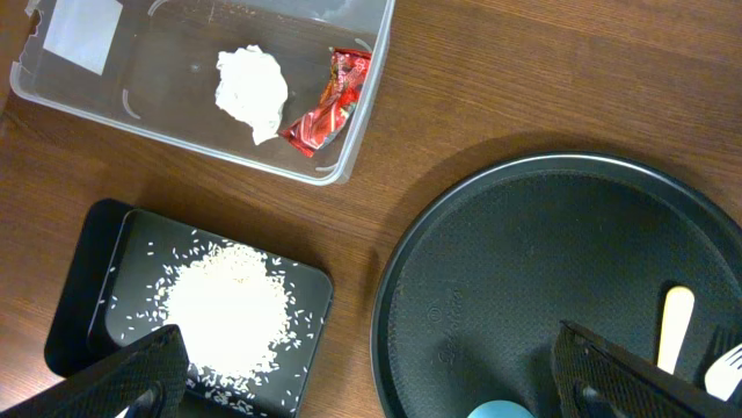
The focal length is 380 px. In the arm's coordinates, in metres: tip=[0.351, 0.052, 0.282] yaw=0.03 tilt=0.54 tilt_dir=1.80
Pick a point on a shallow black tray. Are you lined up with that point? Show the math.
Shallow black tray: at (562, 238)
Where the gripper would land: (404, 265)
Gap right in the image ≈ 0.154 m
Gap up in the image ≈ 0.028 m
Image right, in the arm's axes = (cos(yaw), sin(yaw)) = (cos(0.03), sin(0.03)) = (1.000, 0.030)
Image up, in the arm's axes = (-sin(yaw), cos(yaw)) = (-0.030, 1.000)
Move = gap right × image right + gap up × image up = 0.154 × (1.000, 0.030) + 0.028 × (-0.030, 1.000) = (0.153, 0.033) m
Goal = tip + move = (0.351, 0.052) + (0.153, 0.033) = (0.504, 0.085) m
Length of the move = √(0.153² + 0.033²) = 0.157 m
Lined up (within 0.02 m)? 0.157 ≥ 0.02, so no
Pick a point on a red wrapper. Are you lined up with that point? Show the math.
Red wrapper: at (313, 131)
Where the gripper would land: (404, 265)
Gap right in the image ≈ -0.091 m
Gap up in the image ≈ 0.132 m
Image right, in the arm's axes = (cos(yaw), sin(yaw)) = (cos(0.03), sin(0.03)) = (1.000, 0.030)
Image up, in the arm's axes = (-sin(yaw), cos(yaw)) = (-0.030, 1.000)
Move = gap right × image right + gap up × image up = -0.091 × (1.000, 0.030) + 0.132 × (-0.030, 1.000) = (-0.095, 0.129) m
Goal = tip + move = (0.351, 0.052) + (-0.095, 0.129) = (0.256, 0.181) m
Length of the move = √((-0.095)² + 0.129²) = 0.160 m
Lined up (within 0.02 m)? 0.160 ≥ 0.02, so no
